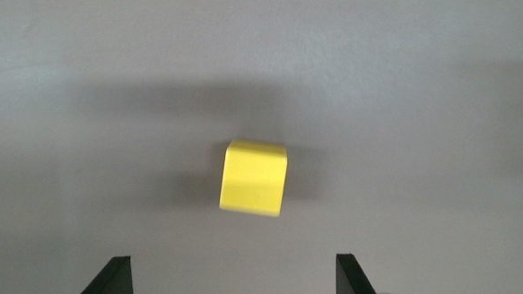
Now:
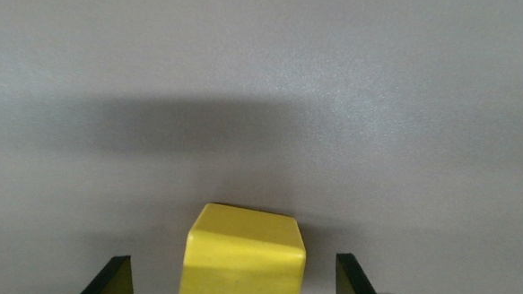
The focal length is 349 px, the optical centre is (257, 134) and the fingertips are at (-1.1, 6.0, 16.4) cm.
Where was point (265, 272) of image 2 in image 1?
[267, 170]
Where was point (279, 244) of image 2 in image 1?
[274, 156]
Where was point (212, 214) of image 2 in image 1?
[237, 142]
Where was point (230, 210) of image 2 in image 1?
[247, 141]
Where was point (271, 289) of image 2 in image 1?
[269, 179]
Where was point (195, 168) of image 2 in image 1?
[219, 122]
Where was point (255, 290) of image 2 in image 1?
[261, 180]
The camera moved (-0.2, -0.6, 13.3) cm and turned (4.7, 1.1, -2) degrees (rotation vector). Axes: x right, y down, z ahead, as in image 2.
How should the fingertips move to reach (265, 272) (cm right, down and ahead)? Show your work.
Match in image 1: (267, 170)
Lens distortion: small
With the camera's turn undone = (267, 170) rotated by (-4.7, -1.1, 2) degrees = (259, 199)
Disparity in y = 199 - 272 = -73 px
Pixels from centre = 199 - 134 = 65 px
Depth = (focal length * move down - pixels from centre * move ahead) / disparity = (349 * (-0.6) - 65 * 13.3) / (-73) = (-209.4 - 864.5) / (-73) = -1073.9 / (-73) = 14.7 cm
Right of the camera = (x - centre x) * depth / focal length = (265 - 257) * 14.7 / 349 = 0.3 cm
Down from the camera = (y - centre y) * depth / focal length = (272 - 134) * 14.7 / 349 = 5.8 cm
From the fingertips = (right, down, depth) - fingertips = (0.3, 5.8, 14.7) - (-1.1, 6.0, 16.4) = (1.4, -0.2, -1.7) cm
Is that point where the fingertips would close? yes
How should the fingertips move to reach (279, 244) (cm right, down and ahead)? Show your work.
Match in image 1: (274, 156)
Lens distortion: small
With the camera's turn undone = (274, 156) rotated by (-4.7, -1.1, 2) degrees = (266, 185)
Disparity in y = 185 - 244 = -59 px
Pixels from centre = 185 - 134 = 51 px
Depth = (focal length * move down - pixels from centre * move ahead) / disparity = (349 * (-0.6) - 51 * 13.3) / (-59) = (-209.4 - 678.3) / (-59) = -887.7 / (-59) = 15.0 cm
Right of the camera = (x - centre x) * depth / focal length = (279 - 257) * 15.0 / 349 = 0.9 cm
Down from the camera = (y - centre y) * depth / focal length = (244 - 134) * 15.0 / 349 = 4.7 cm
From the fingertips = (right, down, depth) - fingertips = (0.9, 4.7, 15.0) - (-1.1, 6.0, 16.4) = (2.0, -1.3, -1.4) cm
Is that point where the fingertips would close? maybe
